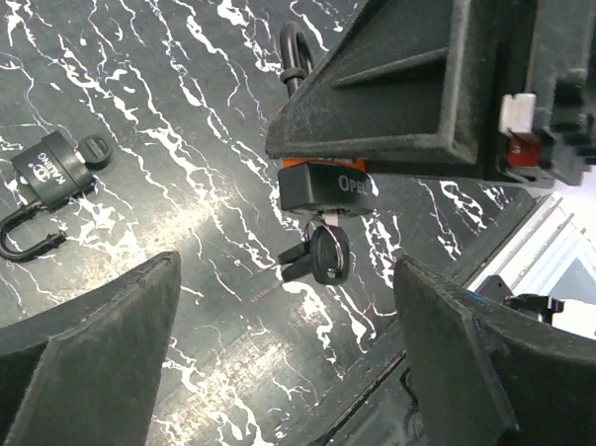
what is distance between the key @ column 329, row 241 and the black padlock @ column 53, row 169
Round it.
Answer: approx. 12 inches
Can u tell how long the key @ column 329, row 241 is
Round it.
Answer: approx. 1 inch
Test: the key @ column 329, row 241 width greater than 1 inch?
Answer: no
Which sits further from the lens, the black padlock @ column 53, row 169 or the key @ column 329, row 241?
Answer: the black padlock
